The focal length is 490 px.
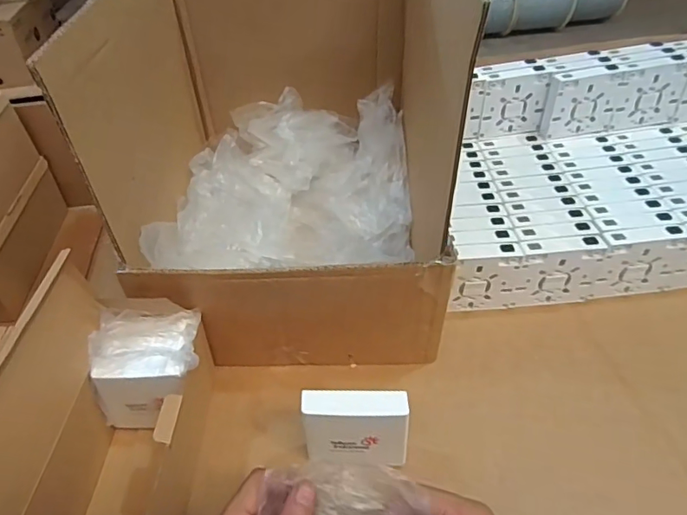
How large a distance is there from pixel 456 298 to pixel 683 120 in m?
0.428

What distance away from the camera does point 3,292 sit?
0.543 meters

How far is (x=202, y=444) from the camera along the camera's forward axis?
1.587ft

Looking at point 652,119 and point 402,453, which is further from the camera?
point 652,119

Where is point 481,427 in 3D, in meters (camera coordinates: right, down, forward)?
(0.125, 0.158, 0.517)

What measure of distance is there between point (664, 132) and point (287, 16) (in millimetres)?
528

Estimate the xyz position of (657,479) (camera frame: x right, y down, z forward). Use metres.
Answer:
(0.257, 0.182, 0.486)

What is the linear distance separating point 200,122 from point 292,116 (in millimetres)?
132

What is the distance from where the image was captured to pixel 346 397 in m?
0.425

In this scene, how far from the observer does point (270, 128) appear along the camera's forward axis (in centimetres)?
62.5

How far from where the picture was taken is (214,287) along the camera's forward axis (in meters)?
0.453

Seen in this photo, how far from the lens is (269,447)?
483 mm

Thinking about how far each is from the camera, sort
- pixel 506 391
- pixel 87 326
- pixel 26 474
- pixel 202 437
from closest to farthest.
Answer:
pixel 26 474 → pixel 87 326 → pixel 202 437 → pixel 506 391

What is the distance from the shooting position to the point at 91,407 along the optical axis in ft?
1.431

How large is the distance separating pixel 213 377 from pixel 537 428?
32.1cm

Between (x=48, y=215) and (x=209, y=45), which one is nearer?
(x=209, y=45)

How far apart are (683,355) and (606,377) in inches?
3.28

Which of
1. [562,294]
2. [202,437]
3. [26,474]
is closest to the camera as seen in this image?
[26,474]

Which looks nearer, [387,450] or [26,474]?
[26,474]

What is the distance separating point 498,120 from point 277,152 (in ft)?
0.999

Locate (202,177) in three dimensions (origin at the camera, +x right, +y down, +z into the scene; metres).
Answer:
(-0.173, -0.098, 0.572)

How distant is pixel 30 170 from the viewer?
613mm

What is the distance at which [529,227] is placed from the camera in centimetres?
58.2
